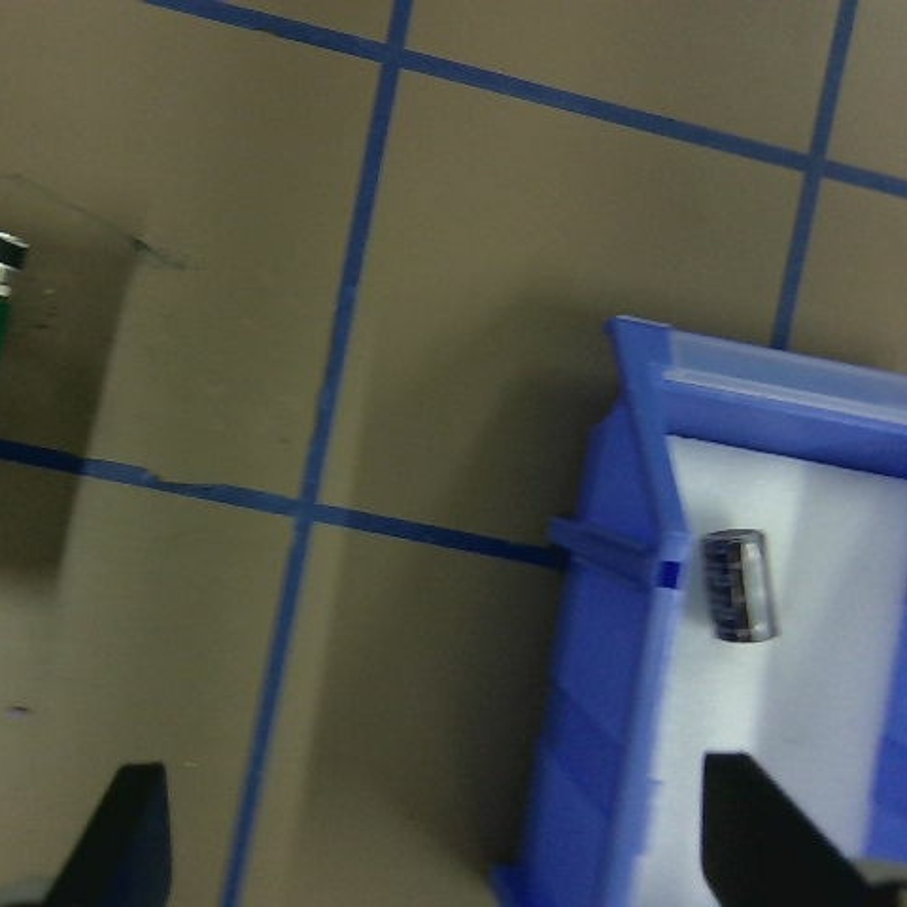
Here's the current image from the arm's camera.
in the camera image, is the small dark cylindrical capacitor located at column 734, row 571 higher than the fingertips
yes

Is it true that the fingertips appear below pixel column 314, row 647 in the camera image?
yes

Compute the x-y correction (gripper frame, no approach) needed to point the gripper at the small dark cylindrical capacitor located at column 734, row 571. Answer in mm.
right 179 mm, down 30 mm

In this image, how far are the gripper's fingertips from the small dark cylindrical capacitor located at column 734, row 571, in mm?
about 343 mm

